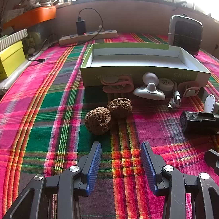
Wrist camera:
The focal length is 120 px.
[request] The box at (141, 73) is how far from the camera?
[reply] Approx. 18.3 centimeters.
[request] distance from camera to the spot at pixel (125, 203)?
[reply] Approx. 8.4 centimeters.
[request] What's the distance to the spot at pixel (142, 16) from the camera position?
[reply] Approx. 49.5 centimeters.
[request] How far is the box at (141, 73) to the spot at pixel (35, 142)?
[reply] Approx. 18.0 centimeters.
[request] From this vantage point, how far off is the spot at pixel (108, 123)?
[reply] Approx. 12.9 centimeters.
